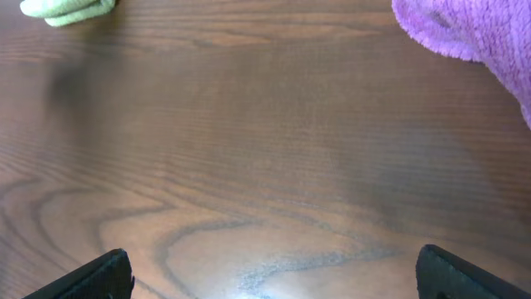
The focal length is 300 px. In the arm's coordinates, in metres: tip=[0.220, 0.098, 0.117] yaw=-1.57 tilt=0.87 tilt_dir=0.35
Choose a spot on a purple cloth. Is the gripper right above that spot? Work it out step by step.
Purple cloth: pixel (501, 33)
Spot straight below the gripper: (336, 274)
Offset right in the picture ≈ 0.106 m
Offset up in the picture ≈ 0.118 m
Picture right, in the arm's axes = (cos(yaw), sin(yaw)) = (cos(-1.57), sin(-1.57)) = (0.001, -1.000)
Picture up, in the arm's axes = (-sin(yaw), cos(yaw)) = (1.000, 0.001)
Move = offset right × picture right + offset up × picture up = 0.106 × (0.001, -1.000) + 0.118 × (1.000, 0.001) = (0.118, -0.106) m
New position = tip + move = (0.220, 0.098) + (0.118, -0.106) = (0.338, -0.008) m
Length of the move = √(0.118² + (-0.106)²) = 0.159 m
Lined up (within 0.02 m)? 0.159 ≥ 0.02, so no
